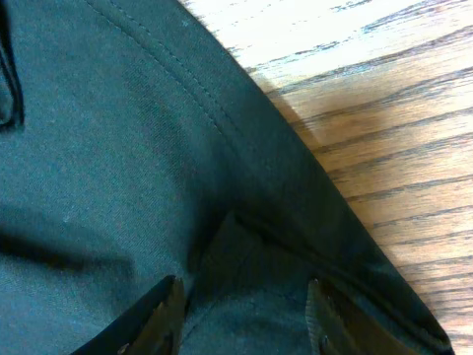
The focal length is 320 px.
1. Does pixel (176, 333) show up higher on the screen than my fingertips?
No.
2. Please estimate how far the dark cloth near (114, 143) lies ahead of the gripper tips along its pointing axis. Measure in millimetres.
It's 34 millimetres.
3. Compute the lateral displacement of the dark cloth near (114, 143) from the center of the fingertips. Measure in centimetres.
4.5 centimetres left.
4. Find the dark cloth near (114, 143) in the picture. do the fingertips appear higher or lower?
In the picture, the fingertips appear lower than the dark cloth near (114, 143).
